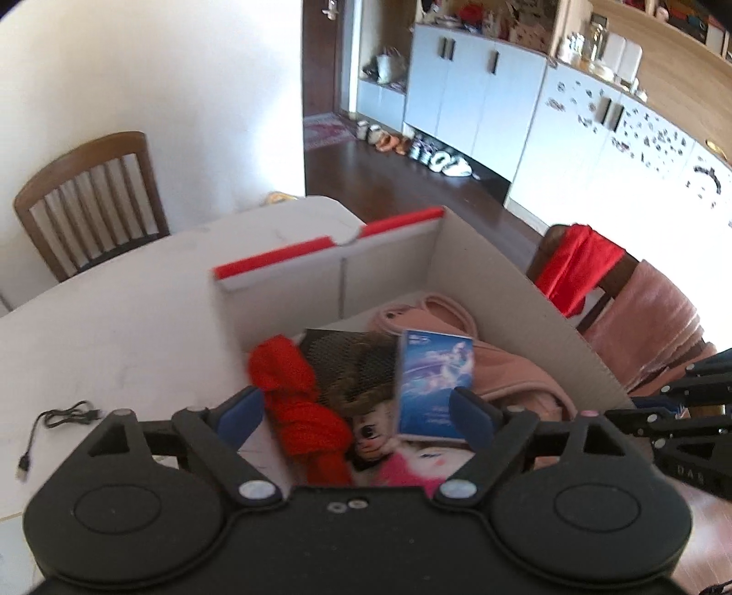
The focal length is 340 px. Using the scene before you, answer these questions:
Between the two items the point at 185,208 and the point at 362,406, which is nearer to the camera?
the point at 362,406

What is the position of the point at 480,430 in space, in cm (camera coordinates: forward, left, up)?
(10.7, -4.0, -4.1)

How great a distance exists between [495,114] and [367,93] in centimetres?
125.3

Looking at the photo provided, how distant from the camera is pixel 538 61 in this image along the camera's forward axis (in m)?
1.19

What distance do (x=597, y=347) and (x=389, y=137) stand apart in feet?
7.43

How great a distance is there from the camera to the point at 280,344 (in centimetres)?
26.0

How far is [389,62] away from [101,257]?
241.3 cm

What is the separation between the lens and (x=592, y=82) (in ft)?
3.38

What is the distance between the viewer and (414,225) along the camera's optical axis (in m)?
0.28

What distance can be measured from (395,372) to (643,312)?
43.1 centimetres

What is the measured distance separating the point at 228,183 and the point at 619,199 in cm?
170.6

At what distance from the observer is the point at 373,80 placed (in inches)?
90.45

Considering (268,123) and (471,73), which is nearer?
(268,123)

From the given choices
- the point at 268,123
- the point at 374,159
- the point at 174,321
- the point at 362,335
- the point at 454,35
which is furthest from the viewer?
the point at 374,159

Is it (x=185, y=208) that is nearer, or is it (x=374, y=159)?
(x=185, y=208)

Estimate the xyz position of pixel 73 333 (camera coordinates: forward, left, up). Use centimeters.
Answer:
(29.3, 33.9, -2.6)

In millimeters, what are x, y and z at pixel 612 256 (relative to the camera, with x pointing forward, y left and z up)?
(419, -387, 87)

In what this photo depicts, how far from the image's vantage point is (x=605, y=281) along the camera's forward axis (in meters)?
0.45

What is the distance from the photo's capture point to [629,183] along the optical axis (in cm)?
113.0

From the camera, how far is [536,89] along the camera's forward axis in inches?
51.08

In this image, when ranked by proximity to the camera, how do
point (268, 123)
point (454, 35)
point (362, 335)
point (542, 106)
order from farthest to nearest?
point (454, 35) → point (542, 106) → point (268, 123) → point (362, 335)

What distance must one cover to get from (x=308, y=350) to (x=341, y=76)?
116.38 inches

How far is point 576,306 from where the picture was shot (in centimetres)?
48.5
